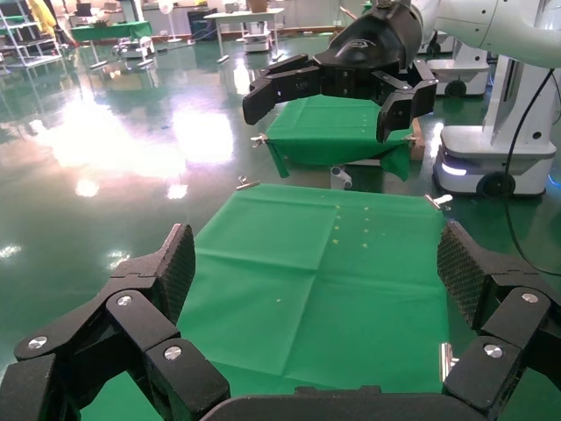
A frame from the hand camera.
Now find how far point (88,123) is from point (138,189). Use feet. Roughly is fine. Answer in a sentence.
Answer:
It's about 5 feet.
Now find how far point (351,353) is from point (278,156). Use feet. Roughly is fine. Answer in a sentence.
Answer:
It's about 3 feet.
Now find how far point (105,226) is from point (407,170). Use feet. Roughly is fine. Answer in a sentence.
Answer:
It's about 5 feet.
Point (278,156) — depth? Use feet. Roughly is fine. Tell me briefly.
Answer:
About 5 feet from the camera.
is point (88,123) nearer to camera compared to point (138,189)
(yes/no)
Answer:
no
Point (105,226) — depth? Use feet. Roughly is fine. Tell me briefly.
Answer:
Maybe 7 feet.
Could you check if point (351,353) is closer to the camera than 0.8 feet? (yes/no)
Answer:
no
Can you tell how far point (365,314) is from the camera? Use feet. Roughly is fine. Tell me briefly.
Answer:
Approximately 2 feet.
